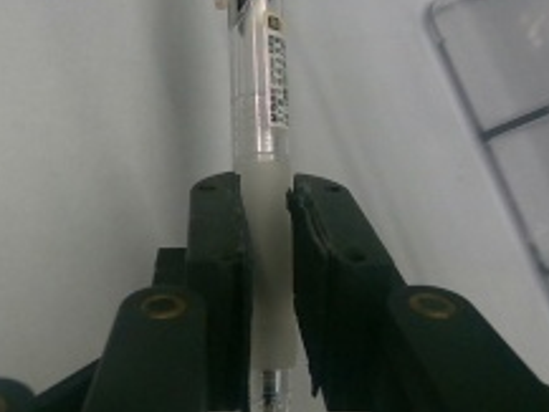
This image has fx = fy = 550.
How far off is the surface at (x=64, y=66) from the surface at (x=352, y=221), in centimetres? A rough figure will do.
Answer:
8
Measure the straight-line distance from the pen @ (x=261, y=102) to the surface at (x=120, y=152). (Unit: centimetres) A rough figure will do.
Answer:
5
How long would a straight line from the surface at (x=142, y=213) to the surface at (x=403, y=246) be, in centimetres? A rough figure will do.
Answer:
7
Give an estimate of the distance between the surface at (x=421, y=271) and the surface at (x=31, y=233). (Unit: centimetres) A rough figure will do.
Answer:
10
